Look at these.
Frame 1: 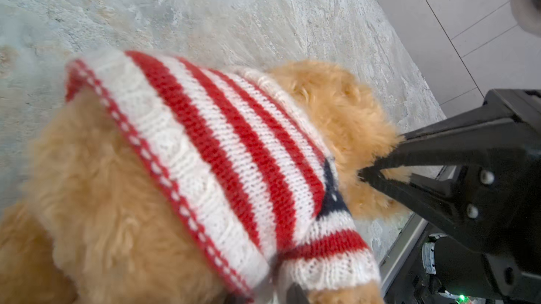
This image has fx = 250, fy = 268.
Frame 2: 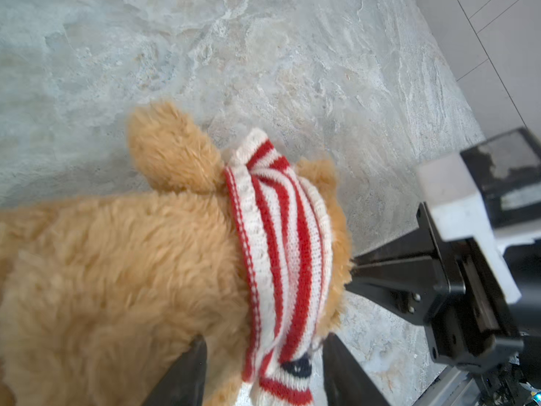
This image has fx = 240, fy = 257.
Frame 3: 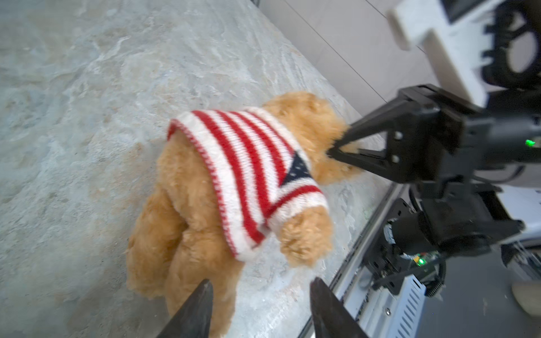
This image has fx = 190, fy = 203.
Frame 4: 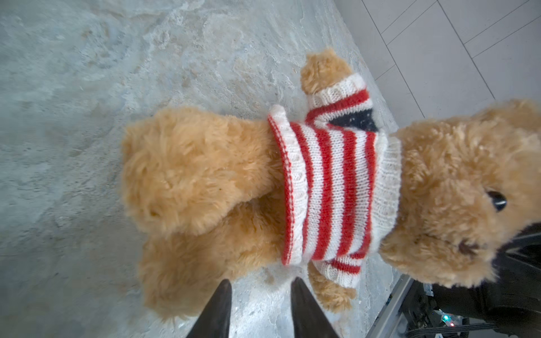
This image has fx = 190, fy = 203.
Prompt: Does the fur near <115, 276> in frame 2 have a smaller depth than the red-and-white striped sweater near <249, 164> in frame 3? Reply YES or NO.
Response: YES

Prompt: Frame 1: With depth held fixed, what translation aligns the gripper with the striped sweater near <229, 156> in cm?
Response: 1.2 to the left / 4.5 up

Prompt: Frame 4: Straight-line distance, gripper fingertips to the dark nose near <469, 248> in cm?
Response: 12.4

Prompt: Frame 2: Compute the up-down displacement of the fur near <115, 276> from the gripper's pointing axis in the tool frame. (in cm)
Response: 1.7 up

